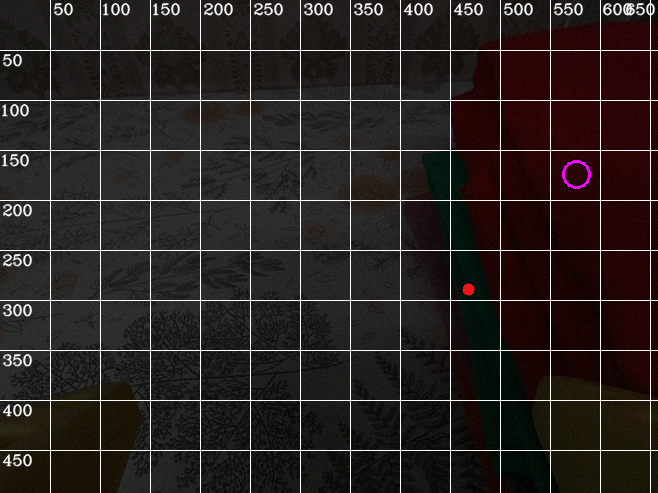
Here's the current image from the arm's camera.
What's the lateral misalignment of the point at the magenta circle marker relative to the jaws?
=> Right 7.4 cm
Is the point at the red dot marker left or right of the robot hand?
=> Right
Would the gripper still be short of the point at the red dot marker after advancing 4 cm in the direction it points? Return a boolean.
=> True
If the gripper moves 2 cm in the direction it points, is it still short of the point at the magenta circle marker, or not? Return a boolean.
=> True
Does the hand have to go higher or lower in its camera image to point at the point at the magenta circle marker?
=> Up
